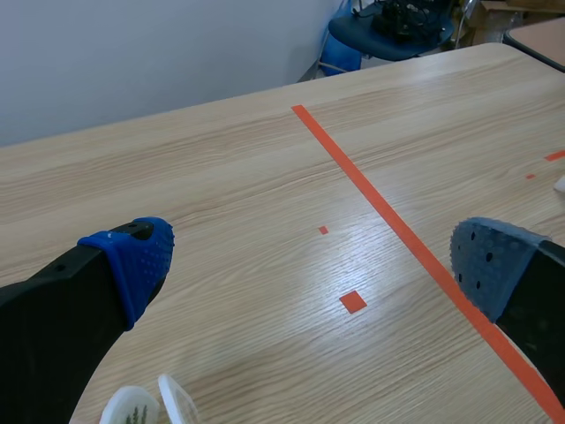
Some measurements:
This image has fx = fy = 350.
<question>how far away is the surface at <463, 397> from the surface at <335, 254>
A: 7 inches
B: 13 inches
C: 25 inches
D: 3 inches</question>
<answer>A</answer>
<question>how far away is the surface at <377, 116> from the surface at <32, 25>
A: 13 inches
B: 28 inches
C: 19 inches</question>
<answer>B</answer>
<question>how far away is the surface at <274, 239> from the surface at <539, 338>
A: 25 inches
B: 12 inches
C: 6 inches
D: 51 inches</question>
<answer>B</answer>
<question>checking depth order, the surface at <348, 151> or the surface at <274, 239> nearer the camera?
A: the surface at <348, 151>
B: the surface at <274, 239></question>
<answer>B</answer>
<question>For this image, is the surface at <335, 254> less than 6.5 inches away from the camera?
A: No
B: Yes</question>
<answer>A</answer>
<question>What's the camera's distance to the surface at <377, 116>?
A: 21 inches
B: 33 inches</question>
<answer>A</answer>
